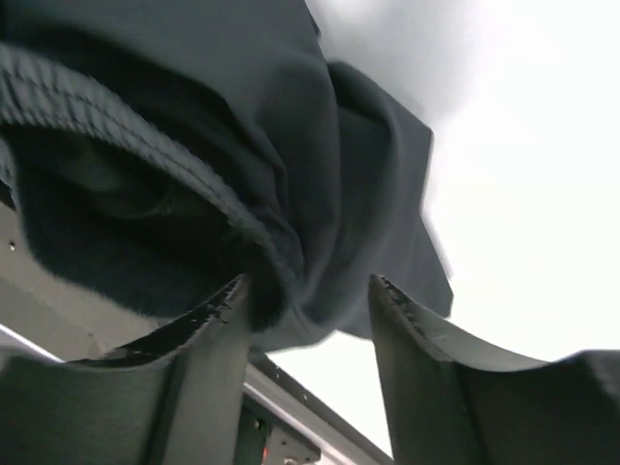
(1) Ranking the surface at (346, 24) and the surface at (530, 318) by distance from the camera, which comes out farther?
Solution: surface at (530, 318)
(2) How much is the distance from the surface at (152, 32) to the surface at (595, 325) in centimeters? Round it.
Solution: 33
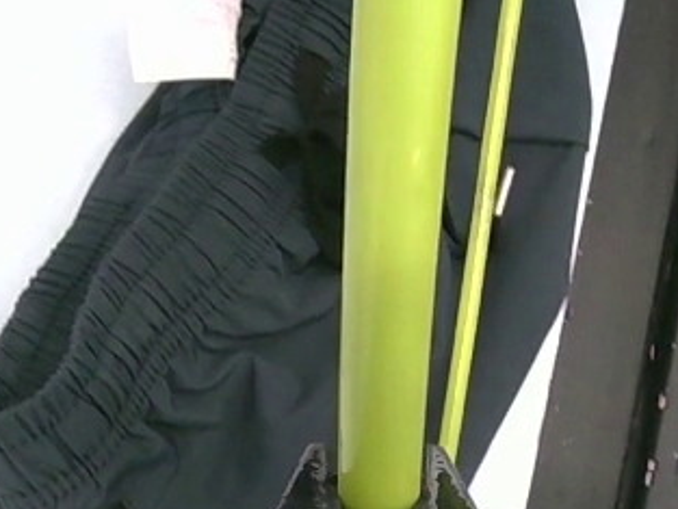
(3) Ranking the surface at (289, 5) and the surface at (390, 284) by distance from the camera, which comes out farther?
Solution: surface at (289, 5)
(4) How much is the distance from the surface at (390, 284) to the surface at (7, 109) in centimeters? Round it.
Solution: 31
